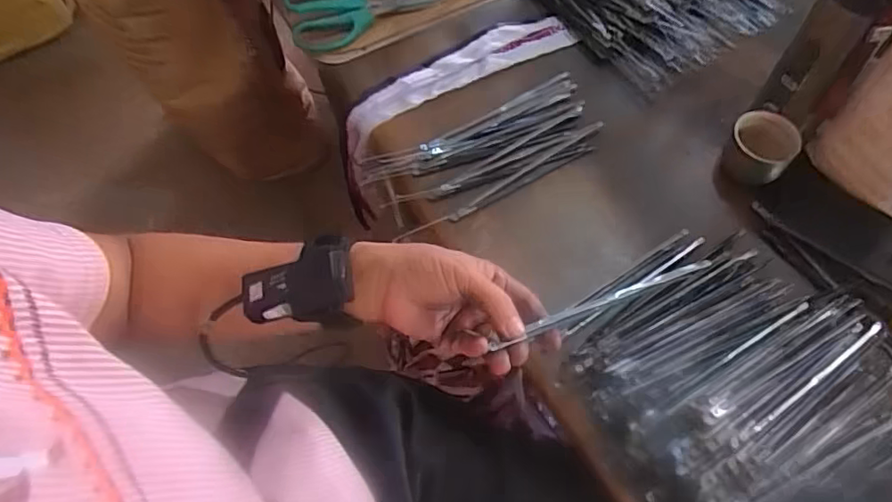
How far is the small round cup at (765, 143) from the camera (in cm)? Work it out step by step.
Endpoints: (724, 148), (801, 148)
Actual size ≈ 7.7 cm
Size in the image = 801 − 724 = 77 px
Focal length ≈ 550 px
Depth = focal length × actual size / size in the image = 550 × 7.7 / 77 = 55.0 cm
